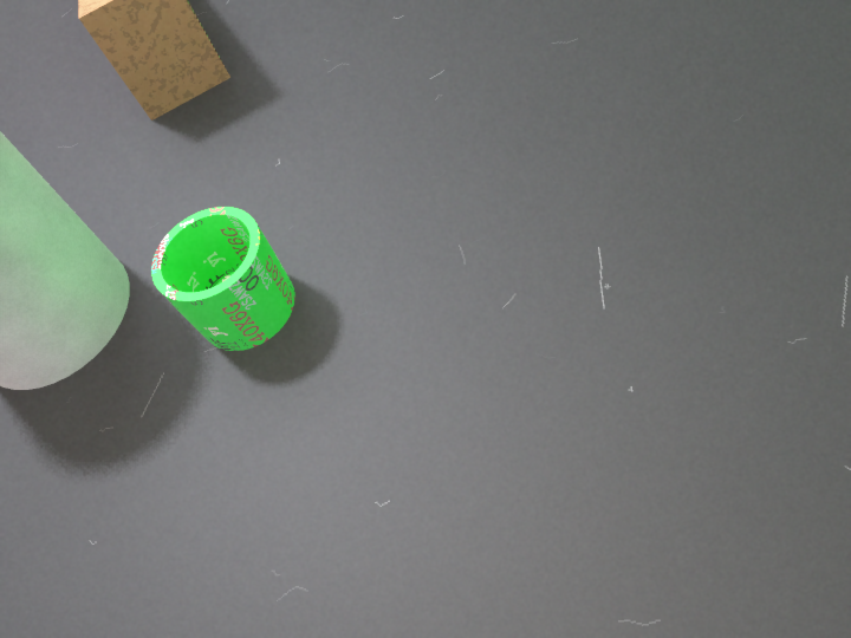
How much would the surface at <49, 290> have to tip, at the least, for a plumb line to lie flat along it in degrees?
0
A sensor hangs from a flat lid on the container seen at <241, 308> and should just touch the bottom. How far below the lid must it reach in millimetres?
31
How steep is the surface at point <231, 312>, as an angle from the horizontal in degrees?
88
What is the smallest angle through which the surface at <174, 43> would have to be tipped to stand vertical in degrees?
0
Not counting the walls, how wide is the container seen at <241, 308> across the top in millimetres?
34
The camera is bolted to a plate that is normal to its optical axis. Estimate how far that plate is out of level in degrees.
37
